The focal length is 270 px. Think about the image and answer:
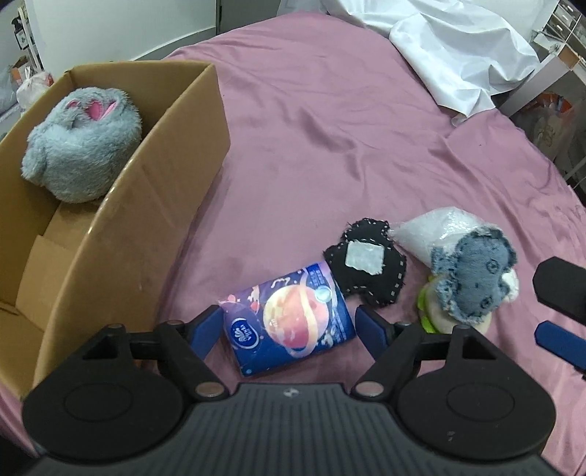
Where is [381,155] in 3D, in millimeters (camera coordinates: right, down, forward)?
(84, -81, 231)

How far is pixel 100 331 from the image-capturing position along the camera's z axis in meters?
0.082

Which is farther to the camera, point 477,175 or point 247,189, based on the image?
point 477,175

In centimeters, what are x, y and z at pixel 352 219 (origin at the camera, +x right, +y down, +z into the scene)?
(4.7, -1.9, 20.0)

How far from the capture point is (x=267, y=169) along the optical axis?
0.214m

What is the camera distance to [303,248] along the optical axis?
18.7cm

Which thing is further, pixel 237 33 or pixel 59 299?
pixel 237 33

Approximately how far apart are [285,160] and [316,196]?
0.138 ft

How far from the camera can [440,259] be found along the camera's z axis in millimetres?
140

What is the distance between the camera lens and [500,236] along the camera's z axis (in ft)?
0.426

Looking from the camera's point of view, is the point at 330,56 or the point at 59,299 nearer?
the point at 59,299

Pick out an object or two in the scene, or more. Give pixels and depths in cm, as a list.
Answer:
- tissue pack (293, 319): 14.7 cm
- cardboard box (147, 205): 11.3 cm
- grey plush (82, 143): 13.1 cm
- pink sheet (330, 128): 23.0 cm

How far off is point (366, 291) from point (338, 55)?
1.118 feet

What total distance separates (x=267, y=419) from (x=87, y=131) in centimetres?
19.3

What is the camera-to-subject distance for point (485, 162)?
0.262m

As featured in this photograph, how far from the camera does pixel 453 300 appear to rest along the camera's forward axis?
0.470 ft

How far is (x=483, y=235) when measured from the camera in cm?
13.2

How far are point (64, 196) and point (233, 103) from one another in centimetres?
17.9
